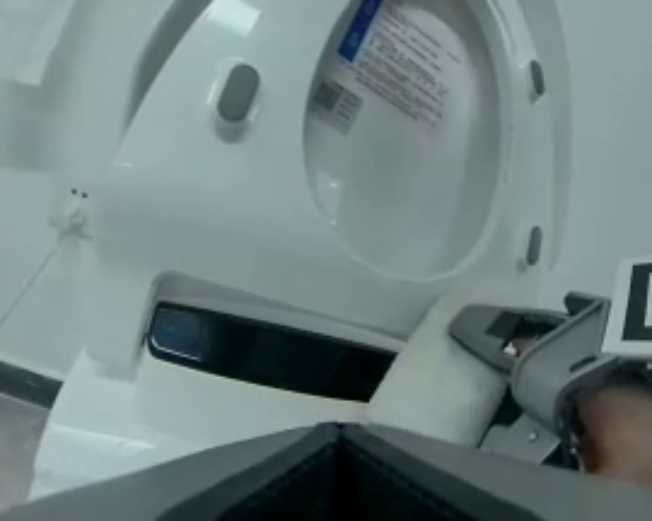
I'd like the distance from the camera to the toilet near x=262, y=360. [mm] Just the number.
272
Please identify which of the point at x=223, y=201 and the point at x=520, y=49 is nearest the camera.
point at x=223, y=201
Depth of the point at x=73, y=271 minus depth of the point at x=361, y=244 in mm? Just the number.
153
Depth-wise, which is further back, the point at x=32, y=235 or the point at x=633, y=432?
point at x=32, y=235
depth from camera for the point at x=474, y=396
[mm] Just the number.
205
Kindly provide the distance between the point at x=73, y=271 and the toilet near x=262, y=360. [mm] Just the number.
431
